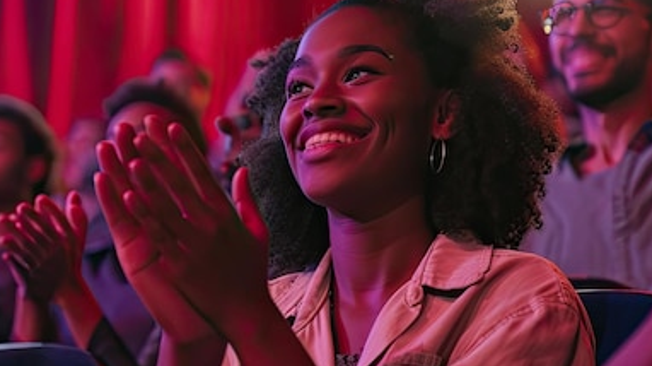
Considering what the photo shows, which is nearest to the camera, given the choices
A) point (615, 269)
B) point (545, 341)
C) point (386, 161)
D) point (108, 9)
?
point (545, 341)

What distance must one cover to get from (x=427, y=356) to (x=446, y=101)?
0.37 m

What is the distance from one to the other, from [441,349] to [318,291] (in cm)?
24

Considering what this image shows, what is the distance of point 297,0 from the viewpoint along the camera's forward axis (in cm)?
321

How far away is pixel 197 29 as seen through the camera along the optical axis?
3.39 m

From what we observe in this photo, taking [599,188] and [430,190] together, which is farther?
[599,188]

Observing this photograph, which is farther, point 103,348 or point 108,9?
point 108,9

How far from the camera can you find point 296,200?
57.7 inches

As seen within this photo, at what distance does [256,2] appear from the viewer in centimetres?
330

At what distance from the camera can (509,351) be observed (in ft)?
3.46

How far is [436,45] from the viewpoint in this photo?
1.36m

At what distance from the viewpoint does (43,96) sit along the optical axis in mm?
3382

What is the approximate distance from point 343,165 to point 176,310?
0.29 meters

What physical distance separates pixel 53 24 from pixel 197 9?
1.42ft

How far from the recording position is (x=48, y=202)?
191 centimetres

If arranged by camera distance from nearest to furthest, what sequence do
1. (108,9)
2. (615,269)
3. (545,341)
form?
1. (545,341)
2. (615,269)
3. (108,9)

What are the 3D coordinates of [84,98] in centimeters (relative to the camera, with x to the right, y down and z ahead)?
(-74, -26, 336)

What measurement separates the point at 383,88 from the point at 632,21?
1.12m

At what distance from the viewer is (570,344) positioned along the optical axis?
1.08 m

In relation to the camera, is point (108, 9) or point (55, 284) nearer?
point (55, 284)

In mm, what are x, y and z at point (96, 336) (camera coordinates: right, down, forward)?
(-476, 318, 2282)

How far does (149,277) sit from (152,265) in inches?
0.5

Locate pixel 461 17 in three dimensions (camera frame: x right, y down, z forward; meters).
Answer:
(0.17, -0.21, 1.38)
